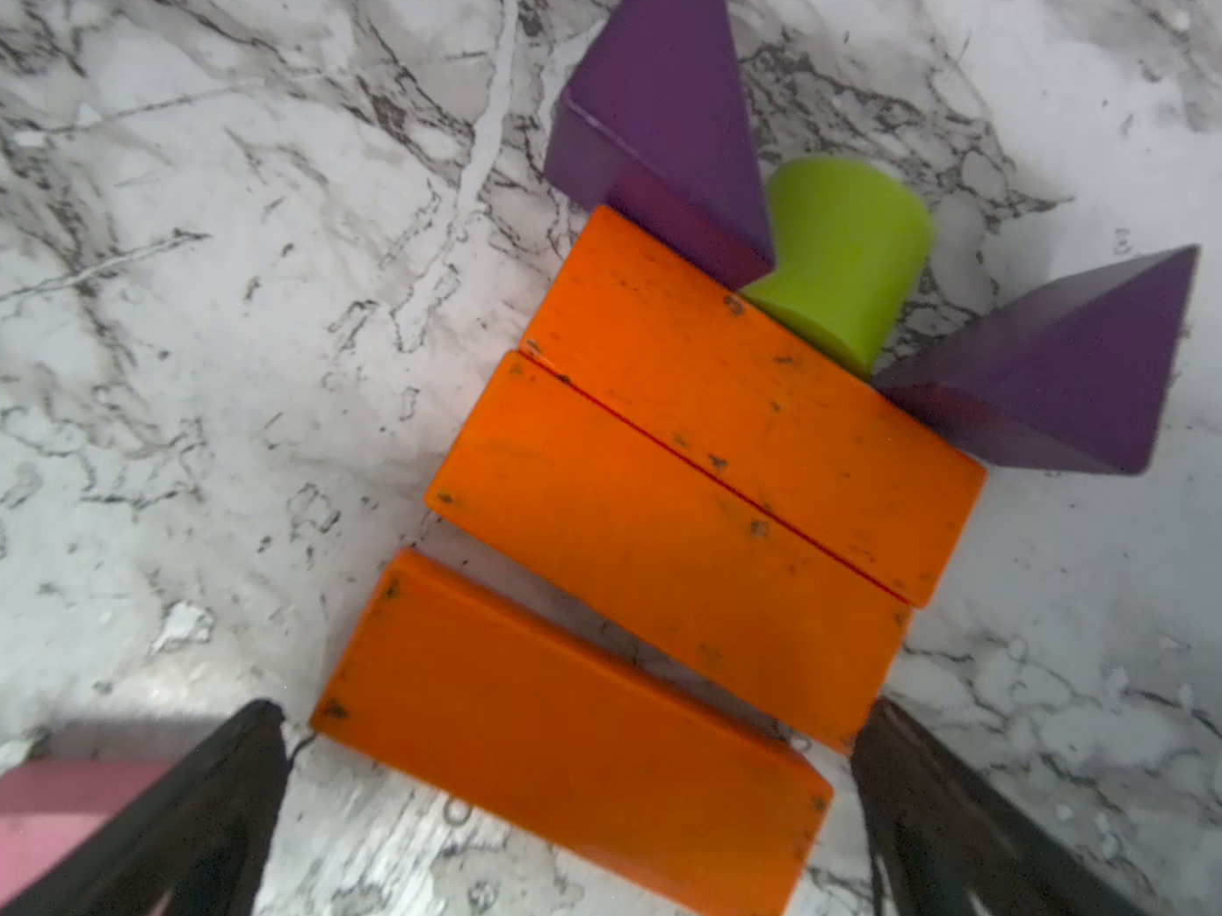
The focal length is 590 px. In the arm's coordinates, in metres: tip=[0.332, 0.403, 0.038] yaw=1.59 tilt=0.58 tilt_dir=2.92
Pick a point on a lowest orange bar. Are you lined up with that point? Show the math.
Lowest orange bar: pixel (565, 744)
Going straight down, the gripper lands at: (579, 736)
Gap right in the image ≈ -0.002 m
Gap up in the image ≈ -0.002 m
Image right, in the arm's axes = (cos(yaw), sin(yaw)) = (cos(1.59), sin(1.59)) = (-0.019, 1.000)
Image up, in the arm's axes = (-sin(yaw), cos(yaw)) = (-1.000, -0.019)
Move = gap right · image right + gap up · image up = -0.002 · (-0.019, 1.000) + (-0.002) · (-1.000, -0.019) = (0.002, -0.002) m
Goal = tip + move = (0.332, 0.403) + (0.002, -0.002) = (0.334, 0.401) m
Length of the move = √(0.002² + (-0.002)²) = 0.003 m
Lined up (within 0.02 m)? 0.003 < 0.02, so yes
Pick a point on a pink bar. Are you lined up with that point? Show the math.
Pink bar: pixel (26, 836)
Going straight down, the gripper lands at: (579, 736)
Gap right in the image ≈ -0.083 m
Gap up in the image ≈ -0.010 m
Image right, in the arm's axes = (cos(yaw), sin(yaw)) = (cos(1.59), sin(1.59)) = (-0.019, 1.000)
Image up, in the arm's axes = (-sin(yaw), cos(yaw)) = (-1.000, -0.019)
Move = gap right · image right + gap up · image up = -0.083 · (-0.019, 1.000) + (-0.010) · (-1.000, -0.019) = (0.012, -0.083) m
Goal = tip + move = (0.332, 0.403) + (0.012, -0.083) = (0.344, 0.320) m
Length of the move = √(0.012² + (-0.083)²) = 0.084 m
Lined up (within 0.02 m)? 0.084 ≥ 0.02, so no
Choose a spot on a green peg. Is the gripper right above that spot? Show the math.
Green peg: pixel (840, 262)
Going straight down, the gripper lands at: (579, 736)
Gap right in the image ≈ 0.047 m
Gap up in the image ≈ 0.077 m
Image right, in the arm's axes = (cos(yaw), sin(yaw)) = (cos(1.59), sin(1.59)) = (-0.019, 1.000)
Image up, in the arm's axes = (-sin(yaw), cos(yaw)) = (-1.000, -0.019)
Move = gap right · image right + gap up · image up = 0.047 · (-0.019, 1.000) + 0.077 · (-1.000, -0.019) = (-0.078, 0.046) m
Goal = tip + move = (0.332, 0.403) + (-0.078, 0.046) = (0.254, 0.449) m
Length of the move = √((-0.078)² + 0.046²) = 0.091 m
Lined up (within 0.02 m)? 0.091 ≥ 0.02, so no
